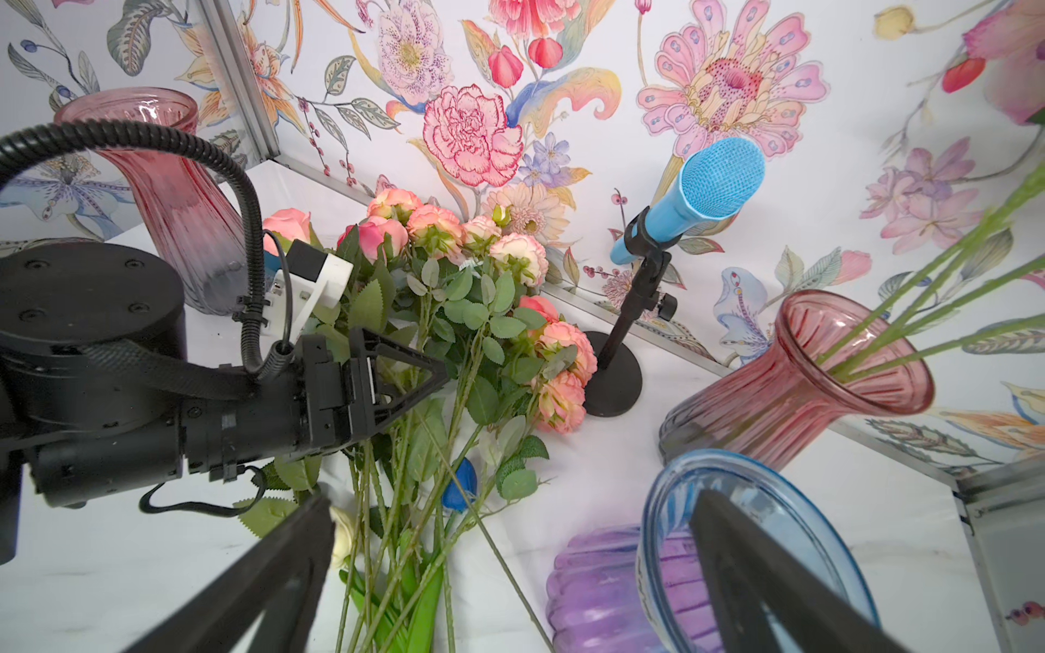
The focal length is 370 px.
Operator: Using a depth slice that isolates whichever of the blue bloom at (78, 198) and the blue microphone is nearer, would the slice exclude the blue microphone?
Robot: No.
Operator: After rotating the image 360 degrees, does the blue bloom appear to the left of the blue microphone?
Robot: Yes.
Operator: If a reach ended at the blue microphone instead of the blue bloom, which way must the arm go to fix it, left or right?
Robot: Left.
